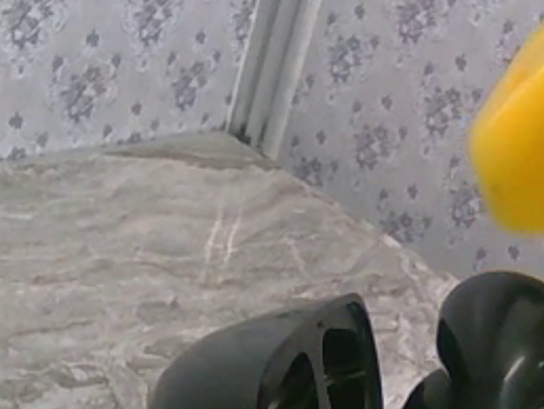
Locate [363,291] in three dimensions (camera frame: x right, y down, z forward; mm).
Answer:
(69, 65, 616)

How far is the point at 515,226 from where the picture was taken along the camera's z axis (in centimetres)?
11.0

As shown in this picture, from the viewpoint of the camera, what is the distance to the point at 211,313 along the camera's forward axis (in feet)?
1.795

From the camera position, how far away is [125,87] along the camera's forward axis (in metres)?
0.751

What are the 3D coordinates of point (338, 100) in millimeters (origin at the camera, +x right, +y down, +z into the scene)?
(67, -102, 824)

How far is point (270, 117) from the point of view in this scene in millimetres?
870

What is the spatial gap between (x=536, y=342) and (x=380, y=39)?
730mm

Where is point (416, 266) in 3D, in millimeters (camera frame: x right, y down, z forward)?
(119, 51, 673)

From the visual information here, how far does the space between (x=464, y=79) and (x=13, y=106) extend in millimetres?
366

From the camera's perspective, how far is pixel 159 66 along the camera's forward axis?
0.768 m

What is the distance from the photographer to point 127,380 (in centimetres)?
46.9

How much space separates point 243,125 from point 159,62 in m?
0.134

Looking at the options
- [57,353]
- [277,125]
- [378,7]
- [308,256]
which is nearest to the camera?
[57,353]

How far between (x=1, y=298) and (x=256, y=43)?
41.5cm

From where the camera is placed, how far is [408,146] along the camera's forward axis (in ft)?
2.556

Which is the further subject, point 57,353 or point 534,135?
point 57,353

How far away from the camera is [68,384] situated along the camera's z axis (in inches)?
18.00

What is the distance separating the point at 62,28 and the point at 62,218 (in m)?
0.161

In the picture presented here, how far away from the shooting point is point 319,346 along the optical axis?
0.262 ft

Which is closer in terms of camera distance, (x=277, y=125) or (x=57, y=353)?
(x=57, y=353)

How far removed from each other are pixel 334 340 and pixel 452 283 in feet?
1.966

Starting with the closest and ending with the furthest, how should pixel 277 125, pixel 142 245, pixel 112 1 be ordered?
1. pixel 142 245
2. pixel 112 1
3. pixel 277 125
